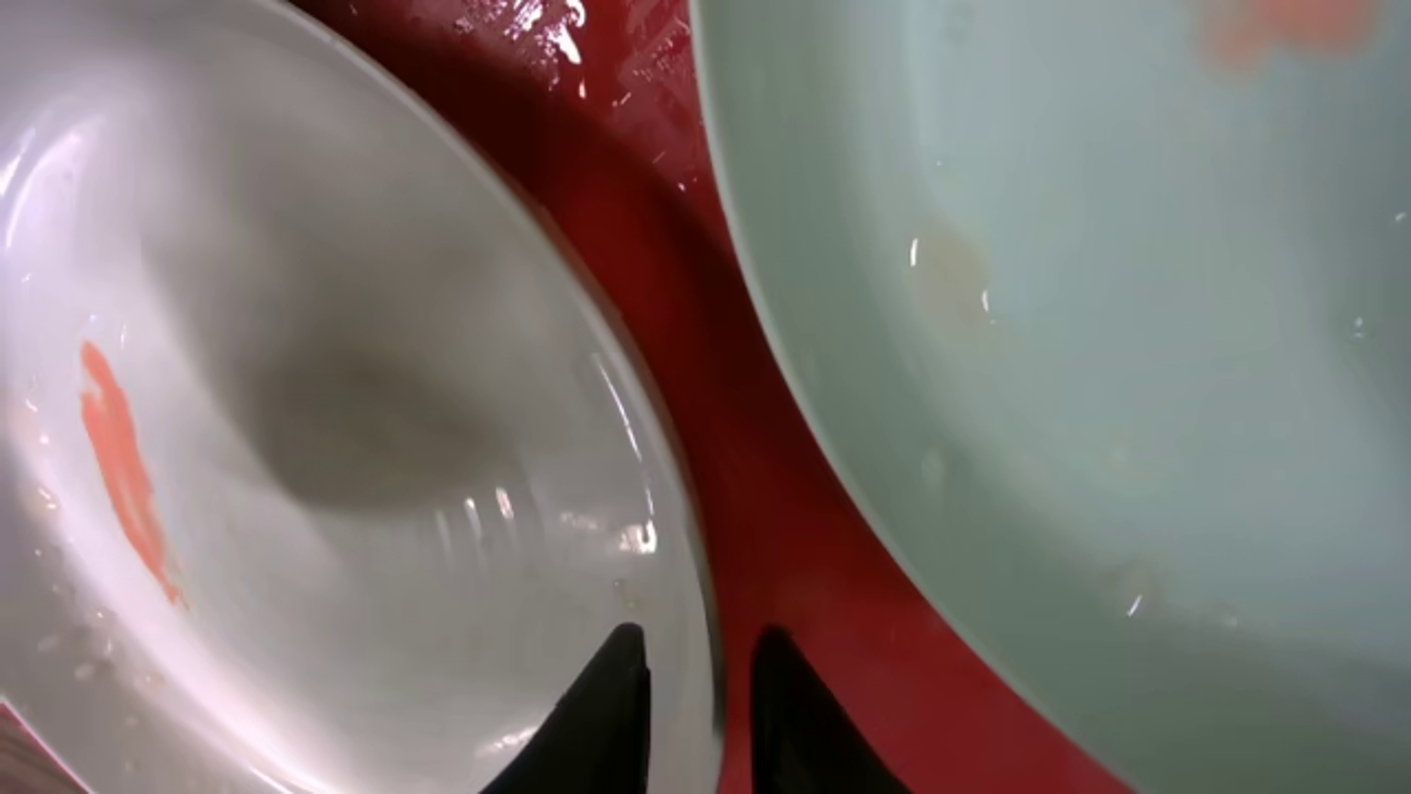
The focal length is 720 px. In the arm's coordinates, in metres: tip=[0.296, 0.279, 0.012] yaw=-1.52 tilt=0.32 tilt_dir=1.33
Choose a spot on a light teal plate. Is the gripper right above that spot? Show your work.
Light teal plate: pixel (1070, 195)
Spot straight below the gripper: (728, 593)
Gap right in the picture ≈ 0.037 m
Gap up in the picture ≈ 0.059 m
Picture right, in the arm's axes = (cos(yaw), sin(yaw)) = (cos(-1.52), sin(-1.52)) = (0.051, -0.999)
Picture up, in the arm's axes = (-sin(yaw), cos(yaw)) = (0.999, 0.051)
Move = gap right · picture right + gap up · picture up = 0.037 · (0.051, -0.999) + 0.059 · (0.999, 0.051) = (0.061, -0.034) m
New position = tip + move = (0.296, 0.279) + (0.061, -0.034) = (0.357, 0.245) m
Distance to move = √(0.061² + (-0.034)²) = 0.070 m
Lined up (within 0.02 m)? 0.070 ≥ 0.02, so no
